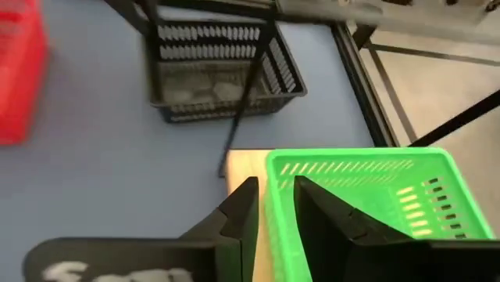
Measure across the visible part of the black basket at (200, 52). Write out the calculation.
Real size ≈ 10.6 cm
Opposite edges: (221, 22), (229, 117)
Size in the image = √((229 - 221)² + (117 - 22)²) = 95 px
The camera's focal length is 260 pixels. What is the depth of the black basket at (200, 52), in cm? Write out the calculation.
Distance = focal length · real size / size in the image = 260 · 10.6 / 95 = 29.0 cm
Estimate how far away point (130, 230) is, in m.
0.209
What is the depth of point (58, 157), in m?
0.221
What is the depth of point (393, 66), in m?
1.823
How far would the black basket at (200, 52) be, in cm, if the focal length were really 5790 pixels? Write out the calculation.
Distance = focal length · real size / size in the image = 5790 · 10.6 / 95 = 646.0 cm
